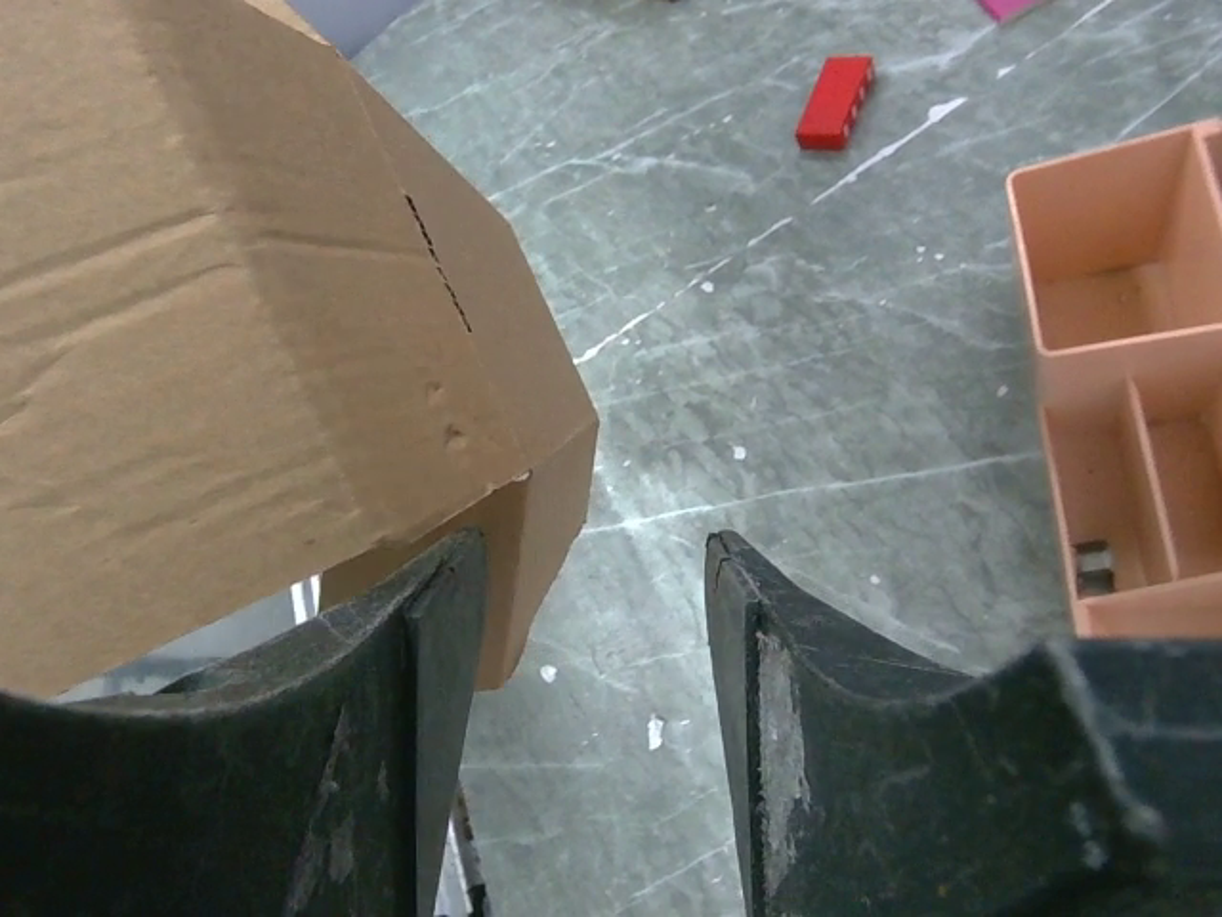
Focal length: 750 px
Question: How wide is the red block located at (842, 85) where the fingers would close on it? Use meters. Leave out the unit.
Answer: 0.031

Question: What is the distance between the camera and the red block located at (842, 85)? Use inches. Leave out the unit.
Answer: 17.5

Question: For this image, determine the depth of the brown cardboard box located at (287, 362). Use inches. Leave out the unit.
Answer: 4.9

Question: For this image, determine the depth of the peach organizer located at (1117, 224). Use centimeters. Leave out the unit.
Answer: 31.9

